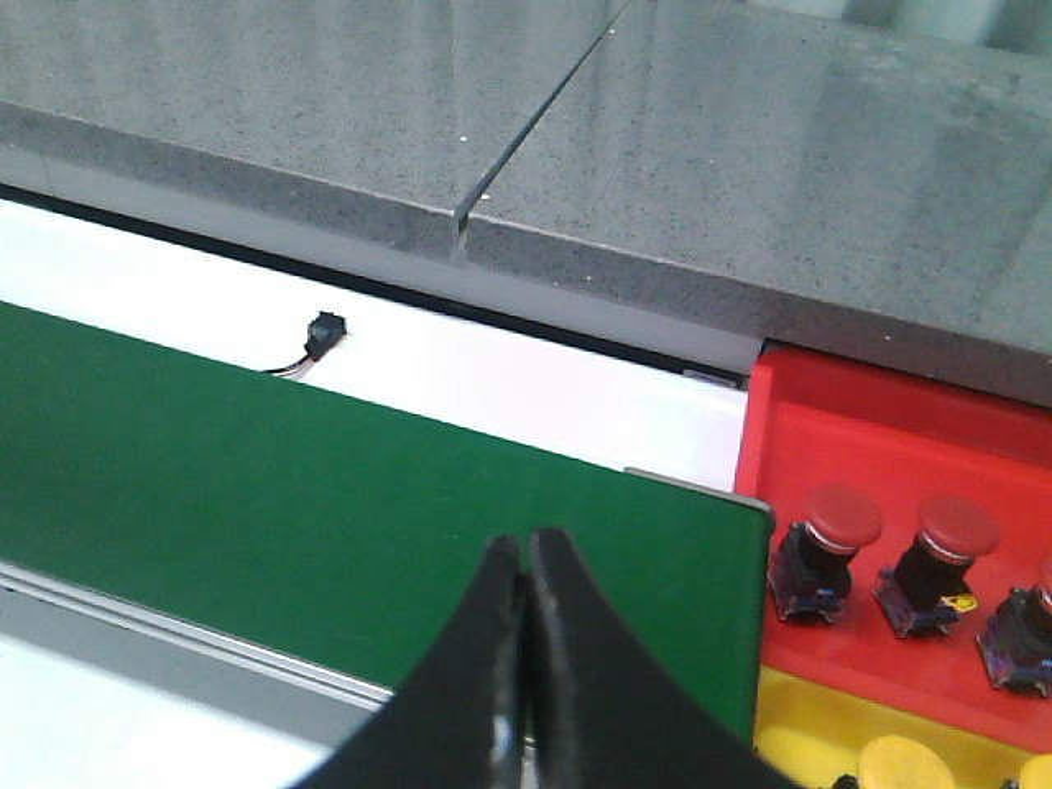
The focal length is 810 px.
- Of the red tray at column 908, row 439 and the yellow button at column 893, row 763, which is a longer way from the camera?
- the red tray
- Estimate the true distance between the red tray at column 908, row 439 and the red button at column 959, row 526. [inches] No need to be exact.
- around 7 in
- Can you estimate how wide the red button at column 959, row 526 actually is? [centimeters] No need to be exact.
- around 4 cm
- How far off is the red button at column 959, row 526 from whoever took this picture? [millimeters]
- around 399 mm
